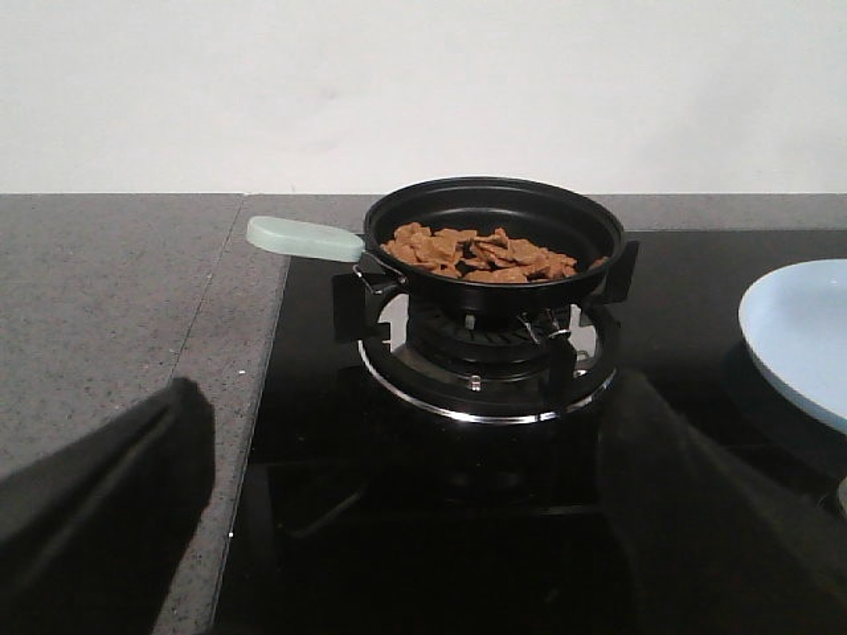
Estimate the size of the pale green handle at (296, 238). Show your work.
Physical size ≈ 6.2 cm
Edges: (248, 230), (363, 249)
Apparent size = sqrt((363 - 248)^2 + (249 - 230)^2) = 117 px
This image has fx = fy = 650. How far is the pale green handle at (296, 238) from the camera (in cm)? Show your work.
Distance = focal length * physical size / apparent size = 650 * 6.2 / 117 = 34.4 cm
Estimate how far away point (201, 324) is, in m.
0.469
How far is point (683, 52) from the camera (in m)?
0.632
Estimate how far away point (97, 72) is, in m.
0.596
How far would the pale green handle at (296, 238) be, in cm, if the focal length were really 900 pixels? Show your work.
Distance = focal length * physical size / apparent size = 900 * 6.2 / 117 = 47.7 cm
